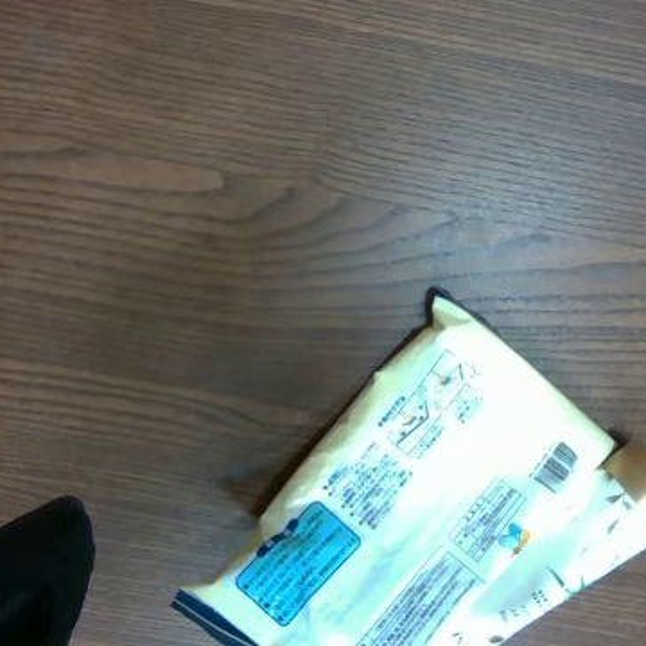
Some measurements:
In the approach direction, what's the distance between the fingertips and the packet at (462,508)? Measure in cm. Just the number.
16.3
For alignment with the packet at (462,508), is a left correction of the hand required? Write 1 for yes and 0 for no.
0
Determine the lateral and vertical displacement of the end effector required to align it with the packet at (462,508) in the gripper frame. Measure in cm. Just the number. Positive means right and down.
4.0, 15.0
